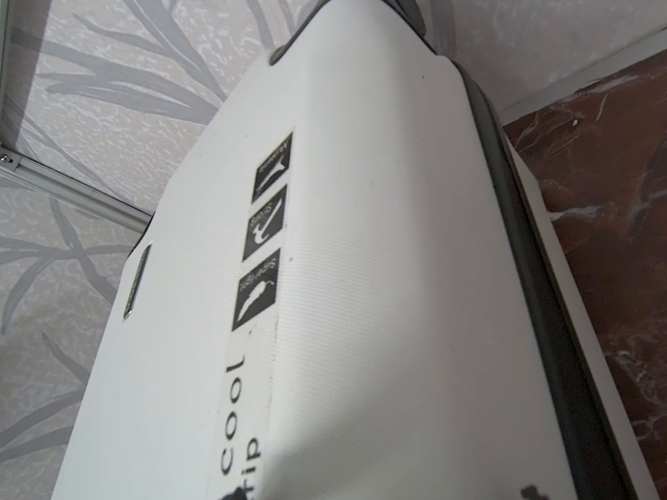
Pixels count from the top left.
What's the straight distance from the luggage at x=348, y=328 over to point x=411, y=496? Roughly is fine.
40 mm

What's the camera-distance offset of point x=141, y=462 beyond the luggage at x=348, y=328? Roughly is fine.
67 mm

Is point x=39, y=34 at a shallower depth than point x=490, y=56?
no

